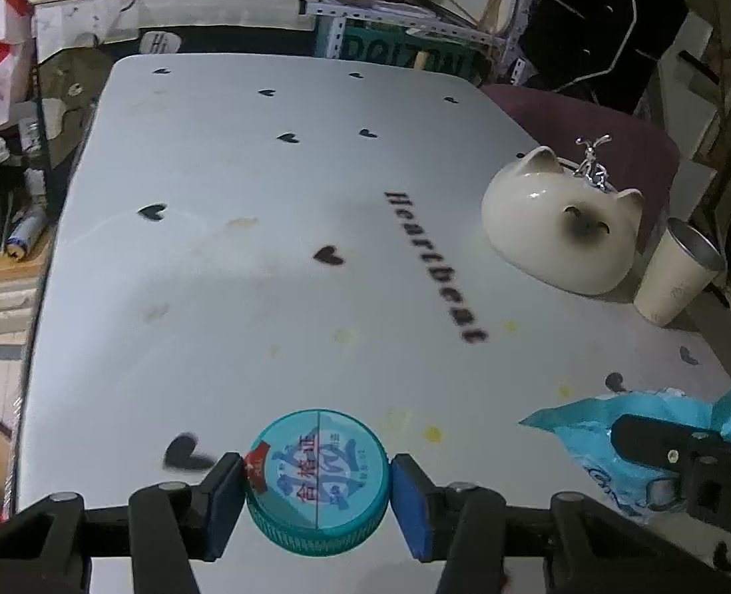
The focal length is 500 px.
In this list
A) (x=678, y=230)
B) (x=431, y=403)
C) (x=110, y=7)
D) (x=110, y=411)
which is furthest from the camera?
(x=110, y=7)

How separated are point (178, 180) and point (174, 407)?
0.278 metres

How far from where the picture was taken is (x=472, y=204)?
576 mm

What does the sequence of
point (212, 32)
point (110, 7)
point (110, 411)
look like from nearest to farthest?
point (110, 411) < point (110, 7) < point (212, 32)

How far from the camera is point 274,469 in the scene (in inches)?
5.55

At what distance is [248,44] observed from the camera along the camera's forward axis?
0.934 metres

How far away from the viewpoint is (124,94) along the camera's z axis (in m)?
0.623

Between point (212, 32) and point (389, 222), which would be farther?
point (212, 32)

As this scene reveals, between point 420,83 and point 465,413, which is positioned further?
point 420,83

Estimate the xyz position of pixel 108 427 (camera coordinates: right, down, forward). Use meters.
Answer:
(-0.159, 0.079, 0.272)

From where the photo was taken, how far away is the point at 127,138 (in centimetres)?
53.1

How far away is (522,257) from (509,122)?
1.505 ft

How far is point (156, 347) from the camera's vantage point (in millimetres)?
326

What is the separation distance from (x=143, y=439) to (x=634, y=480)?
27.2cm

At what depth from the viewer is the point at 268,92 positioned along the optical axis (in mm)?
703

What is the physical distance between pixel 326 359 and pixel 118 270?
187mm

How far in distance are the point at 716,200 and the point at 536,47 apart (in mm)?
1743

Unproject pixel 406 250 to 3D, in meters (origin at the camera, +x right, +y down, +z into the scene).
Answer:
(0.039, -0.045, 0.476)

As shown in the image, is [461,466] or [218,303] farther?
[218,303]

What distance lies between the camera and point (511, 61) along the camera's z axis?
1.032 m

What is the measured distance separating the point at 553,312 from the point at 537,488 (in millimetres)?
199

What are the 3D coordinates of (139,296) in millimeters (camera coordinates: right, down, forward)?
(-174, -3, 358)

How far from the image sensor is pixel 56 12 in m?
0.727
